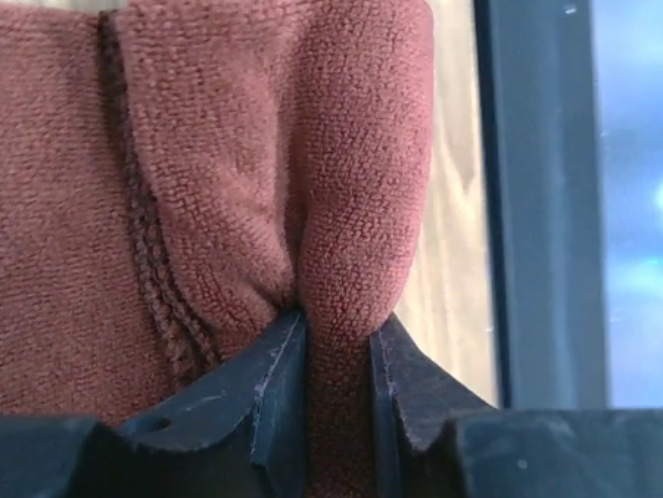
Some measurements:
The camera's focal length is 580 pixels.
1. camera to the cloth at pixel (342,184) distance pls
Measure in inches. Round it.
5 in
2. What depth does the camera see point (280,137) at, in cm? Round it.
12 cm
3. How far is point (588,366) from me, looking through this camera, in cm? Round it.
34 cm
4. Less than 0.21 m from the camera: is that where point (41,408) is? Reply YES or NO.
YES
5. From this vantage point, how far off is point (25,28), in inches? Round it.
4 in
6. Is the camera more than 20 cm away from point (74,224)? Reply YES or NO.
NO
